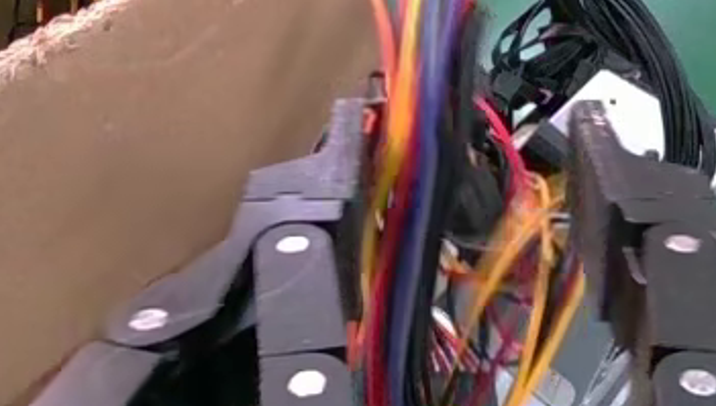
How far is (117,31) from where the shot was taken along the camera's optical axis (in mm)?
297

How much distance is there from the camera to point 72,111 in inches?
11.81

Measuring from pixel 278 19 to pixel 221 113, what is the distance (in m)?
0.045

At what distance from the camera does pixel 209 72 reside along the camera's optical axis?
341mm

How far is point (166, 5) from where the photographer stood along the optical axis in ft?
1.014

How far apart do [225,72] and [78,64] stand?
0.228ft

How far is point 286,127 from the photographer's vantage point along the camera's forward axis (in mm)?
399

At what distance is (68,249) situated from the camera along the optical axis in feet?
1.082

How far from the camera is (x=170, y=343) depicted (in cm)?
10.2

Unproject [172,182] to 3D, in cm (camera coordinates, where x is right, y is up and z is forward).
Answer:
(-7.3, 0.9, 35.7)

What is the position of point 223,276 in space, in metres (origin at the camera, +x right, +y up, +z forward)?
(-0.017, -0.009, 0.113)

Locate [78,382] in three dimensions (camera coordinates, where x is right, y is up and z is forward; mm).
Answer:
(-29, -18, 96)

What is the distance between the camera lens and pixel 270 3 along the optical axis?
1.151 ft

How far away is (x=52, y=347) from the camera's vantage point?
0.350 metres
